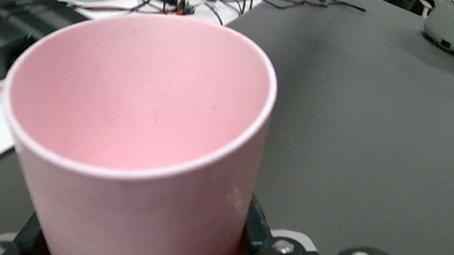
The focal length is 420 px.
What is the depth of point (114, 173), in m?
0.08
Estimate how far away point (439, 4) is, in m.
1.30
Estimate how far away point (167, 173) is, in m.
0.09
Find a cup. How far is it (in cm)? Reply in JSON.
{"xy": [137, 113], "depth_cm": 15.3}
